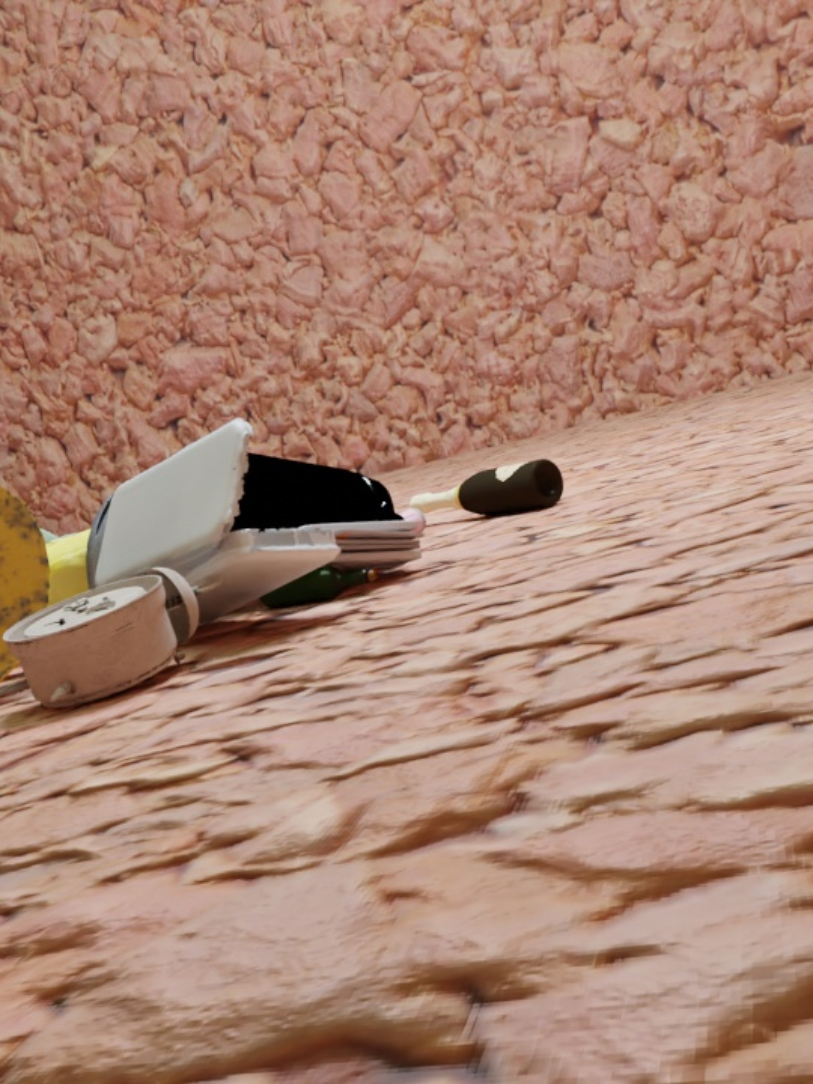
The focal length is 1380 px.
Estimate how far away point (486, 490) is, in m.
1.350
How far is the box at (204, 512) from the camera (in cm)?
98.8
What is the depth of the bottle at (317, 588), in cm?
102.7
